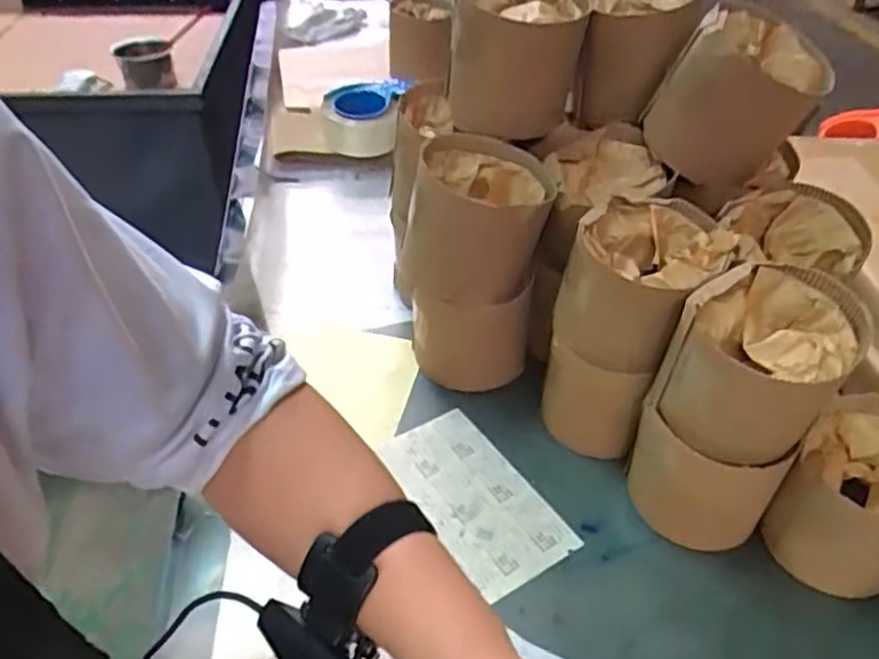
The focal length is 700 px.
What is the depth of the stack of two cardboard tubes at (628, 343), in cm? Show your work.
Edges: (686, 201), (554, 438)
Physical span ~ 24.3 cm
Apparent span = sqrt((686 - 554)**2 + (438 - 201)**2) = 271 px
Depth = focal length * physical span / apparent span = 700 * 24.3 / 271 = 62.8 cm
